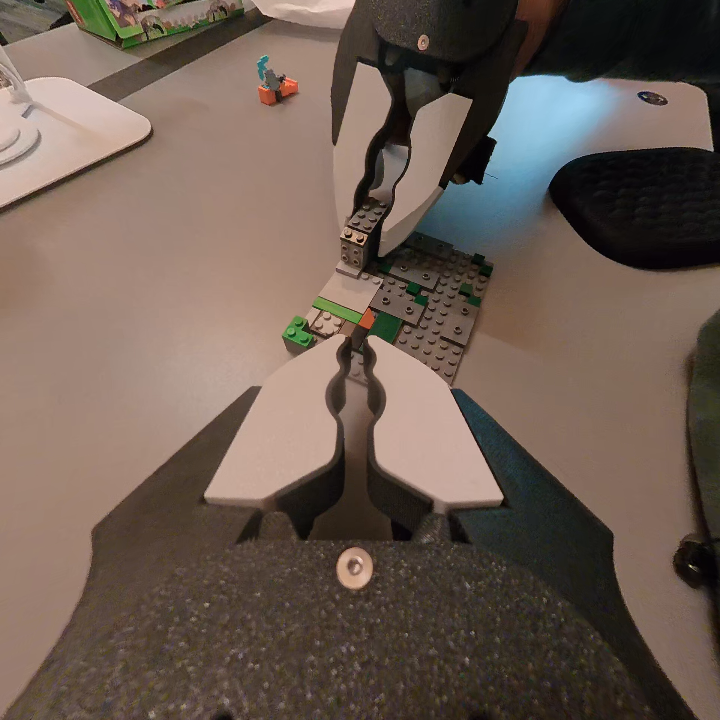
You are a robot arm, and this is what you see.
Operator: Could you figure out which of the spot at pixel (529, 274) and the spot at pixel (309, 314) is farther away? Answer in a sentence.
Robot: The spot at pixel (529, 274) is farther.
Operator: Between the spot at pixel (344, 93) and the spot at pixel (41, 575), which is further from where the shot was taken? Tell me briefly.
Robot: the spot at pixel (344, 93)
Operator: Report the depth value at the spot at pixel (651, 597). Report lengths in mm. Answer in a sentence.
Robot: The spot at pixel (651, 597) sits about 133 mm away.
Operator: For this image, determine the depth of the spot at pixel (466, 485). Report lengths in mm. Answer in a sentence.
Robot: It's roughly 67 mm from the lens.
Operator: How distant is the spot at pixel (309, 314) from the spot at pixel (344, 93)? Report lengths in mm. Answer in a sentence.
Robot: It's about 127 mm.
